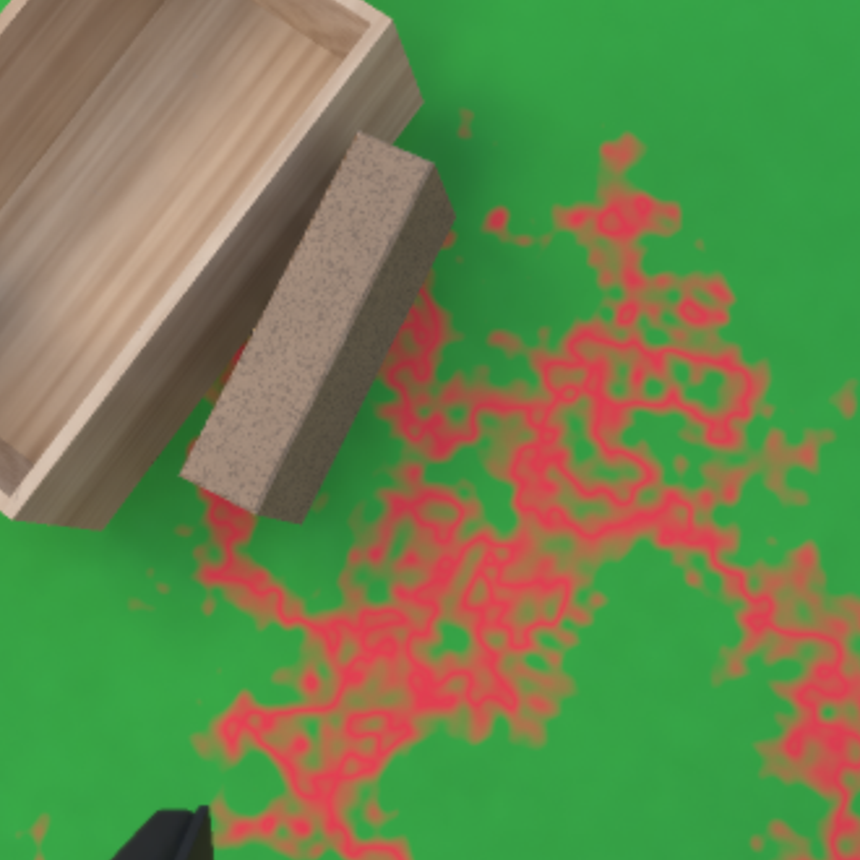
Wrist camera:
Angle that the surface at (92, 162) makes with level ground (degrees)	0 deg
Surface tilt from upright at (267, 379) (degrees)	90 deg
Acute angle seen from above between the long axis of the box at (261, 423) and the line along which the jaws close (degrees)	63 deg
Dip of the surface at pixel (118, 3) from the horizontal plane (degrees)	90 deg
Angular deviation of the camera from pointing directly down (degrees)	11 deg
